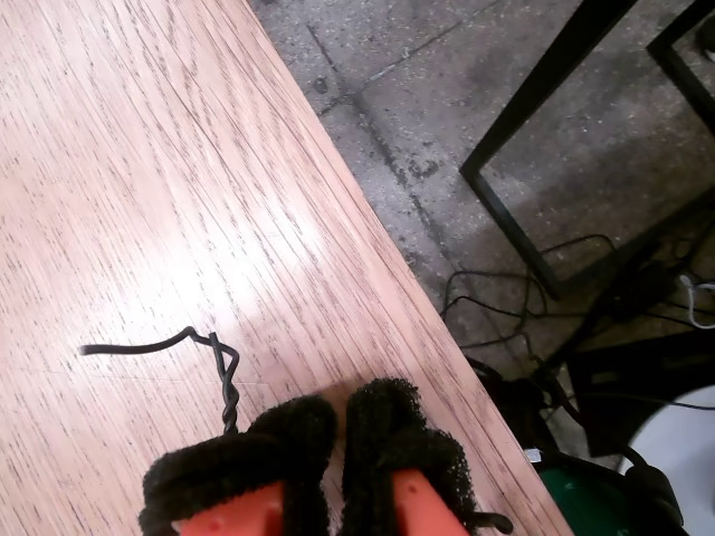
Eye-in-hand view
Give the depth of the spot at (478, 275) relative to the camera. I need it in cm.
Around 65.8 centimeters.
Give the depth of the spot at (413, 174) relative to the camera. I need it in cm.
Around 66.0 centimeters.
How far are the spot at (530, 276) and the spot at (488, 79) from each other? I need it in cm.
Around 34.1 centimeters.
How far is the spot at (518, 180) to the spot at (413, 174)? I need it in cm.
Around 17.9 centimeters.
